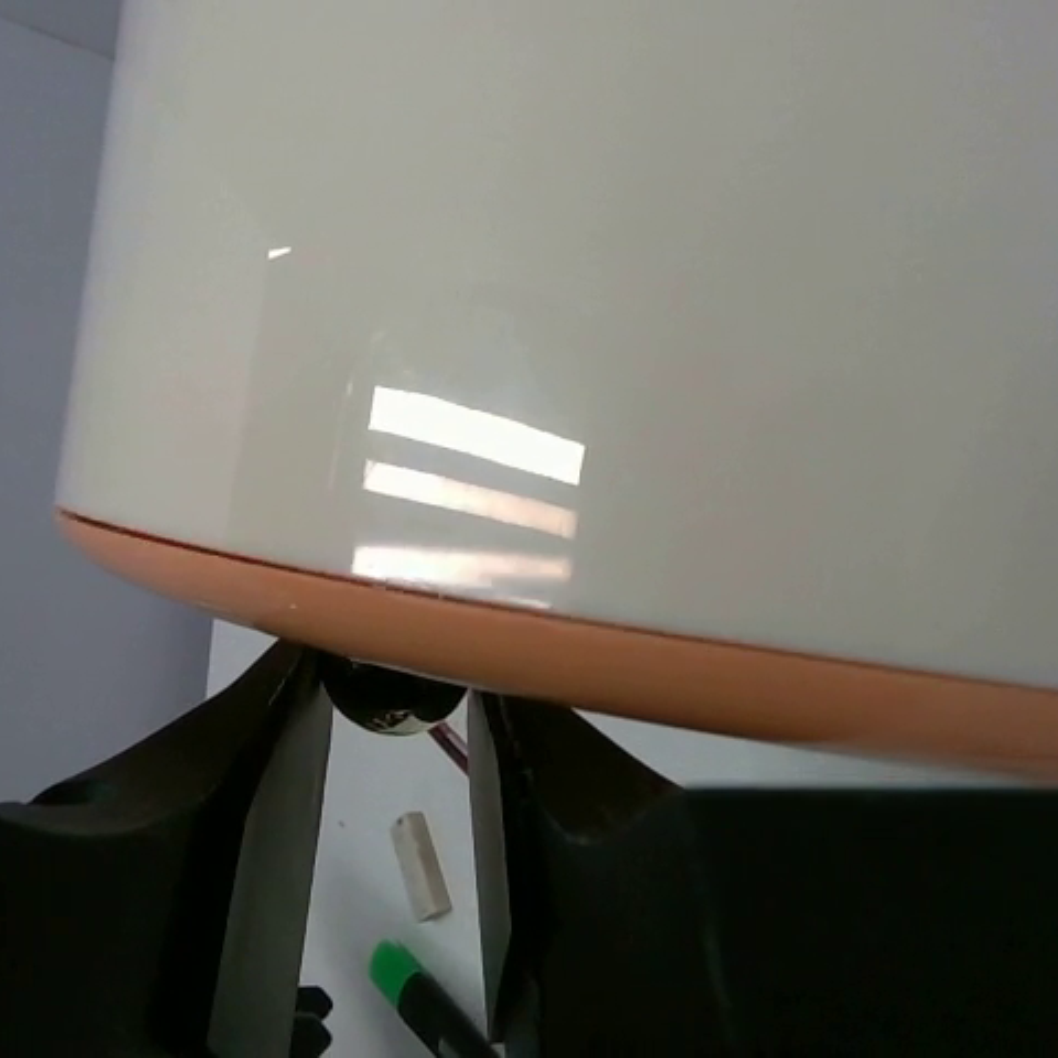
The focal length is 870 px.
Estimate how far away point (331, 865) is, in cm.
55.6
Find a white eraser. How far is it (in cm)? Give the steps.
Location: (417, 849)
Opposite edges: (404, 816), (434, 915)
Span in the image = √((434 - 404)² + (915 - 816)²) = 103 px
True span ≈ 5.3 cm
Distance from the camera = focal length × true span / span in the image = 870 × 5.3 / 103 = 44.8 cm
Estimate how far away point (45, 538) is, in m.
0.713
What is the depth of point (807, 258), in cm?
6.6
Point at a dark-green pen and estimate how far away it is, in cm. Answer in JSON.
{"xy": [426, 1008], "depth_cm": 44.2}
